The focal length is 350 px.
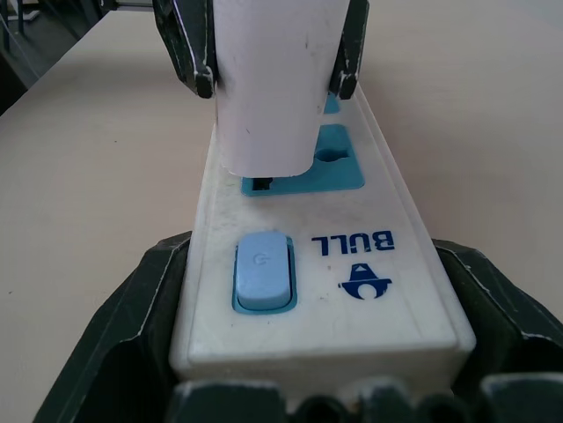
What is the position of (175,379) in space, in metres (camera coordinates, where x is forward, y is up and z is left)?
(0.065, -0.032, 0.019)

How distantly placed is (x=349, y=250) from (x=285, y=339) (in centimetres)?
2.5

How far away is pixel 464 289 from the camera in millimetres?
71

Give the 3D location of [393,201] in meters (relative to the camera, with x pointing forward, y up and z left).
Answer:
(0.088, 0.003, -0.030)

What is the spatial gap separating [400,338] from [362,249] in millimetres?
21

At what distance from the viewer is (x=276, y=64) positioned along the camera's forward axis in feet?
0.23

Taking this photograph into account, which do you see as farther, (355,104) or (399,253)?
(355,104)

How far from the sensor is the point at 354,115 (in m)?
0.12

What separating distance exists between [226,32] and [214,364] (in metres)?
0.06

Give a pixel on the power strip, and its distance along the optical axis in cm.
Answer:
(308,265), 7.5 cm

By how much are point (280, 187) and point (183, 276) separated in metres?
0.04

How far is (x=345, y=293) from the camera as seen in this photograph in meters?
0.07

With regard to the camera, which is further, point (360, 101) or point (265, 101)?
point (360, 101)

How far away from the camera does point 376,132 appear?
0.12 meters

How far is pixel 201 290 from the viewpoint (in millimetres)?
71

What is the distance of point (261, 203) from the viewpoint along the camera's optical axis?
0.09 meters

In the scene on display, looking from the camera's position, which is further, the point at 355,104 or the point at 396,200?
the point at 355,104

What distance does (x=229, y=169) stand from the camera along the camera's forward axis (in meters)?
0.09
